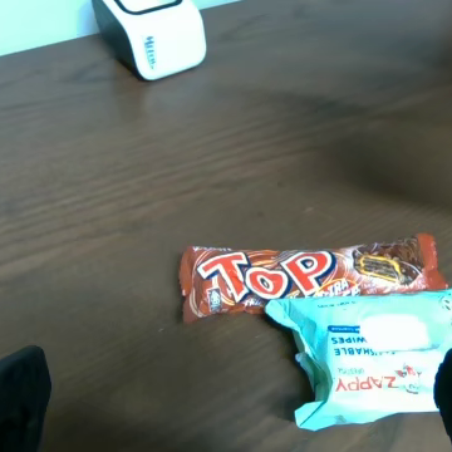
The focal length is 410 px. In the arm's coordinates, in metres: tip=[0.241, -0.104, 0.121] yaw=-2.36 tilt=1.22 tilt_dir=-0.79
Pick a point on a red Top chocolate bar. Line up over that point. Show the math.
Red Top chocolate bar: at (230, 278)
Going straight down, the gripper lands: below the picture
Error right in the picture ≈ -0.005 m
Error up in the picture ≈ 0.113 m
Picture right, in the arm's axes = (cos(yaw), sin(yaw)) = (cos(-2.36), sin(-2.36)) = (-0.710, -0.704)
Picture up, in the arm's axes = (-sin(yaw), cos(yaw)) = (0.704, -0.710)
Move = error right · picture right + error up · picture up = -0.005 · (-0.710, -0.704) + 0.113 · (0.704, -0.710) = (0.083, -0.077) m
New position = tip + move = (0.241, -0.104) + (0.083, -0.077) = (0.324, -0.181) m
Length of the move = √(0.083² + (-0.077)²) = 0.113 m
Lined up before moving (within 0.02 m)? 0.113 ≥ 0.02, so no
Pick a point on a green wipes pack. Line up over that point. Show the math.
Green wipes pack: at (376, 340)
Going straight down, the gripper lands: below the picture
Error right in the picture ≈ 0.073 m
Error up in the picture ≈ 0.062 m
Picture right, in the arm's axes = (cos(yaw), sin(yaw)) = (cos(-2.36), sin(-2.36)) = (-0.710, -0.704)
Picture up, in the arm's axes = (-sin(yaw), cos(yaw)) = (0.704, -0.710)
Move = error right · picture right + error up · picture up = 0.073 · (-0.710, -0.704) + 0.062 · (0.704, -0.710) = (-0.008, -0.095) m
New position = tip + move = (0.241, -0.104) + (-0.008, -0.095) = (0.233, -0.199) m
Length of the move = √((-0.008)² + (-0.095)²) = 0.095 m
Lined up before moving (within 0.02 m)? 0.095 ≥ 0.02, so no
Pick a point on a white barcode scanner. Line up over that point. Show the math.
White barcode scanner: at (152, 29)
Going straight down, the gripper lands: below the picture
Error right in the picture ≈ -0.091 m
Error up in the picture ≈ 0.387 m
Picture right, in the arm's axes = (cos(yaw), sin(yaw)) = (cos(-2.36), sin(-2.36)) = (-0.710, -0.704)
Picture up, in the arm's axes = (-sin(yaw), cos(yaw)) = (0.704, -0.710)
Move = error right · picture right + error up · picture up = -0.091 · (-0.710, -0.704) + 0.387 · (0.704, -0.710) = (0.337, -0.211) m
New position = tip + move = (0.241, -0.104) + (0.337, -0.211) = (0.578, -0.315) m
Length of the move = √(0.337² + (-0.211)²) = 0.398 m
Lined up before moving (within 0.02 m)? 0.398 ≥ 0.02, so no
